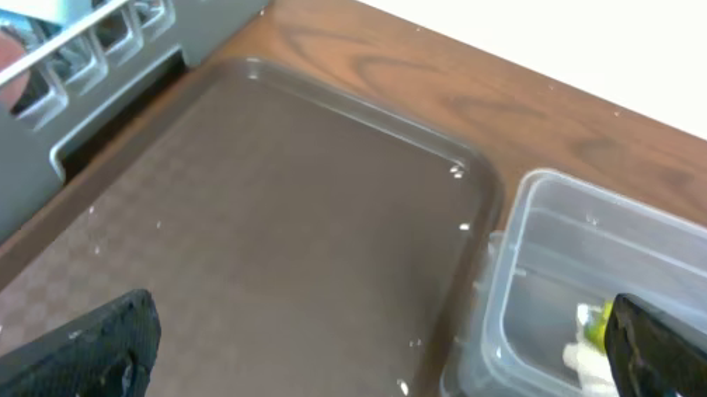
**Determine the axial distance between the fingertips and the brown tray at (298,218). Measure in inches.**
9.5 in

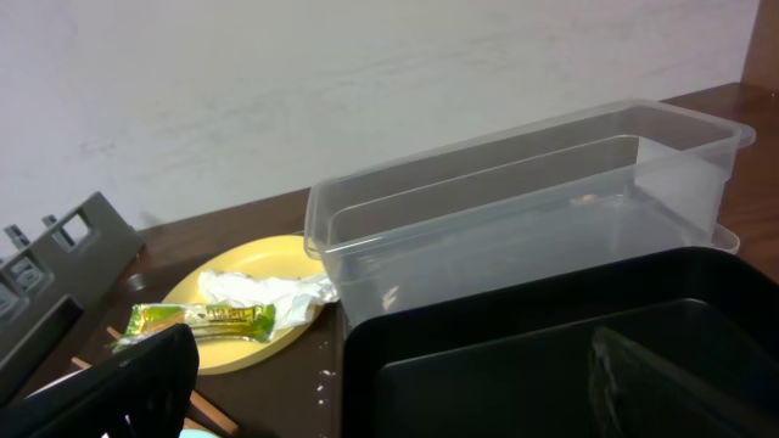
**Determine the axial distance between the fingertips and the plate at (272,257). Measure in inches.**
12.9 in

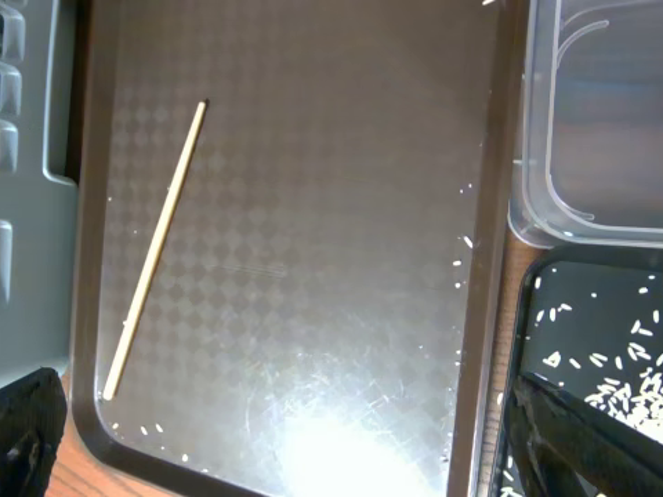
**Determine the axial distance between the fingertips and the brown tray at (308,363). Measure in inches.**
6.4 in

